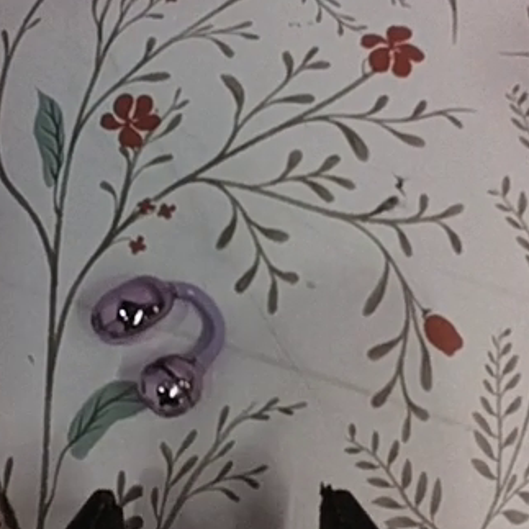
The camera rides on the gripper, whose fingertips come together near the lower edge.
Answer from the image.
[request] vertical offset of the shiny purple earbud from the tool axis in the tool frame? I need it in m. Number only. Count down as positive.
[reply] -0.018
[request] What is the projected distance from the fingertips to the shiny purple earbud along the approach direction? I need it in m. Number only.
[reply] 0.042
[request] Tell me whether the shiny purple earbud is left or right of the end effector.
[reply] left
